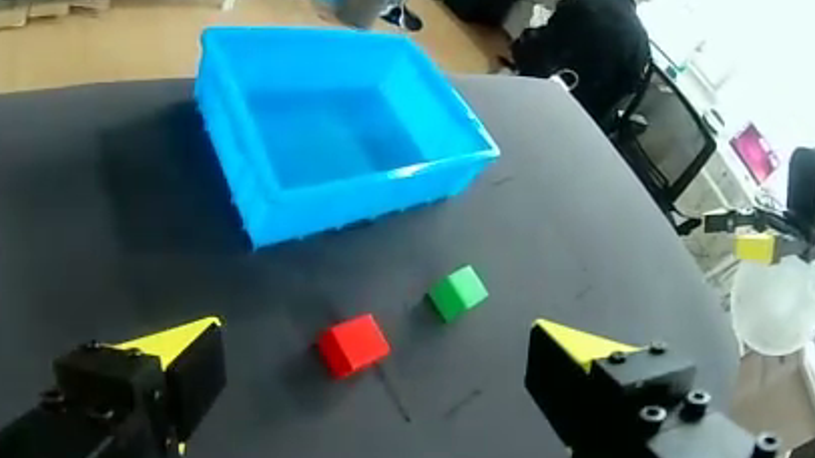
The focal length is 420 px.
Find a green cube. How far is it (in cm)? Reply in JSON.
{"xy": [460, 292], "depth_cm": 30.4}
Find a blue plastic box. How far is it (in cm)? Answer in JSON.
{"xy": [340, 127], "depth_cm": 40.0}
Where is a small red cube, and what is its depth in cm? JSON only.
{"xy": [352, 344], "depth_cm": 24.3}
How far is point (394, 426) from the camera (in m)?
0.241
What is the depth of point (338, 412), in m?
0.234
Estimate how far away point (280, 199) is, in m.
0.237
